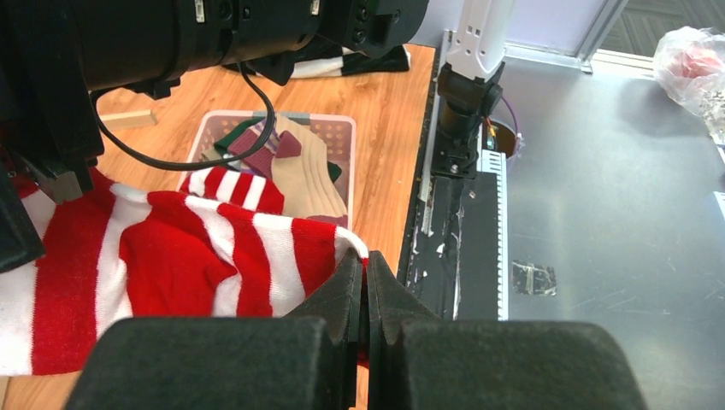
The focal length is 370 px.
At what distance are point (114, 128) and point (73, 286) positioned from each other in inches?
22.46

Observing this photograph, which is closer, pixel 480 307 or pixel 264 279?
pixel 264 279

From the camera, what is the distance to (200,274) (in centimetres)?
14.2

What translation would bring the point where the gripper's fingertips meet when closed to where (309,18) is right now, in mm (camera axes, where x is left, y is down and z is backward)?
(25, -101, -9)

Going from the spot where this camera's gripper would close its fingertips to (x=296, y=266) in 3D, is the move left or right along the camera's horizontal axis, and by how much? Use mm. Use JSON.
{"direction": "left", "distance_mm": 26}

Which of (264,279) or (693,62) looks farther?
(693,62)

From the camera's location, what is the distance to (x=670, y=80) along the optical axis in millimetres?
685

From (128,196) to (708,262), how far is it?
69.3 centimetres

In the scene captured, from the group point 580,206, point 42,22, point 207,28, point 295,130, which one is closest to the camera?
point 42,22

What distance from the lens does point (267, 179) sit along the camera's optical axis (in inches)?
16.91

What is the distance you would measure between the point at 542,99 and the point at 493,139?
6.38 inches

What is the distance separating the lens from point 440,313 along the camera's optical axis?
456 mm

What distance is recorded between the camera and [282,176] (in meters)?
0.451

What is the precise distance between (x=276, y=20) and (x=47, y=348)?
150mm

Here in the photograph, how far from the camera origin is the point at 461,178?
57.0 cm

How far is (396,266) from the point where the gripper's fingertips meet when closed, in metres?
0.346

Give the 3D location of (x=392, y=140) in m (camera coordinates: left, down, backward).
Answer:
(-0.039, -0.113, -0.614)

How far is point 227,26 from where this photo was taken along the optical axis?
129 mm

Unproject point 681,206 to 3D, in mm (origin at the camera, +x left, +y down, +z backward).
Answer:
(-491, -4, -572)

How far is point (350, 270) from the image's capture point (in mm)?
113

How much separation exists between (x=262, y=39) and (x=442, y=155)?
1.545 feet

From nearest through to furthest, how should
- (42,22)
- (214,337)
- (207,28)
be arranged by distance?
(214,337)
(42,22)
(207,28)

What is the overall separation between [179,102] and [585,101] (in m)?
0.747

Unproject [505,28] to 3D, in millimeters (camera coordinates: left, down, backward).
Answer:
(-160, -211, -428)

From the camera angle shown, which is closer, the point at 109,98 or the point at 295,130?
the point at 295,130

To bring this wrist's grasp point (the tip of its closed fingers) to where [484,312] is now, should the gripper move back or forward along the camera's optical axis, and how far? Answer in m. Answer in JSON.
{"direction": "forward", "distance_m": 0.308}

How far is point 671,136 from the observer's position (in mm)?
662
